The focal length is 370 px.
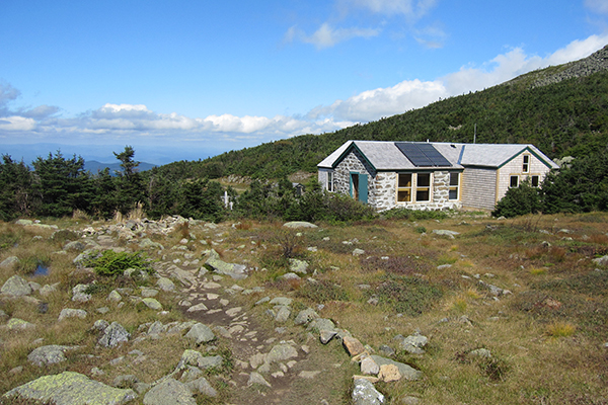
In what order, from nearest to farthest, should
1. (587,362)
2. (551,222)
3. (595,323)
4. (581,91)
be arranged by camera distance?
(587,362) → (595,323) → (551,222) → (581,91)

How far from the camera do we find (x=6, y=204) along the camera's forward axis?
1644 centimetres

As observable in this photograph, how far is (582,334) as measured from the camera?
17.3ft

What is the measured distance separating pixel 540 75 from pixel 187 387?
7733 centimetres

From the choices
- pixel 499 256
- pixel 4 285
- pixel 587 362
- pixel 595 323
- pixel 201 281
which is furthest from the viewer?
pixel 499 256

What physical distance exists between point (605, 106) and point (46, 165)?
46.6 m

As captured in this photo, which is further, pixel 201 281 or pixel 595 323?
pixel 201 281

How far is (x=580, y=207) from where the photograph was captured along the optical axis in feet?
60.3

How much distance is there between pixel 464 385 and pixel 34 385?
476 centimetres

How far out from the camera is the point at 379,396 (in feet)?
13.1

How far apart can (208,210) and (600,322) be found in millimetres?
15782

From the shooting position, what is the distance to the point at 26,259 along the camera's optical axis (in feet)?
28.3

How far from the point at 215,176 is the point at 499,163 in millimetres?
35795

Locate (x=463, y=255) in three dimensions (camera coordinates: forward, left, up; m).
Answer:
(10.86, -4.74, -1.58)

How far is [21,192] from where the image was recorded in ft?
55.1

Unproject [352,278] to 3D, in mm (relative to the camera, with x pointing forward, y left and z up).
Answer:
(8398, -1105, -1756)

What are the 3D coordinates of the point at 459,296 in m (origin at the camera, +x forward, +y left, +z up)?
(7.16, -3.04, -1.83)

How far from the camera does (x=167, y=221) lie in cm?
1622

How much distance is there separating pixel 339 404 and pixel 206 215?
1490 cm

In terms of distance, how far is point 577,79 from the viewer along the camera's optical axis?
49.3 meters

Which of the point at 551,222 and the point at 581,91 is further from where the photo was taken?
the point at 581,91

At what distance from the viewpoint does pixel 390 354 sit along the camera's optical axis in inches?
196
